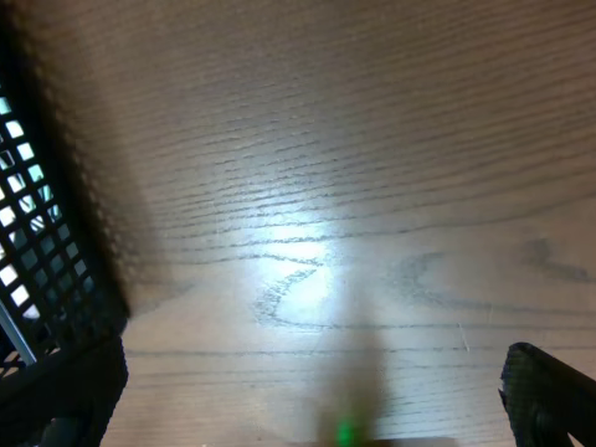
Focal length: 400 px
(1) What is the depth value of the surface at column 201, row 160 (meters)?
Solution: 0.232 meters
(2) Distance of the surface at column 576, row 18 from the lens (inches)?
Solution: 6.9 inches
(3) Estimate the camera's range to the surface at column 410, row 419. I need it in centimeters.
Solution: 30.0 centimeters
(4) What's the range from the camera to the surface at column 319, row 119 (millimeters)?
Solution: 212 millimeters
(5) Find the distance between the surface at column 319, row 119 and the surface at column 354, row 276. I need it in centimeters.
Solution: 9.9 centimeters
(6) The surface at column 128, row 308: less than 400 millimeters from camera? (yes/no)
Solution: Yes
